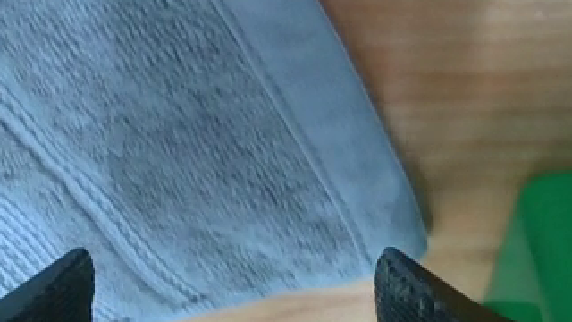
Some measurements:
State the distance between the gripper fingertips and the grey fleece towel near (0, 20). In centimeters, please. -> 6.8
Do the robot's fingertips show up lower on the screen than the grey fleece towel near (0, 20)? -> yes
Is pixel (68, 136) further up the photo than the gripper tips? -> yes
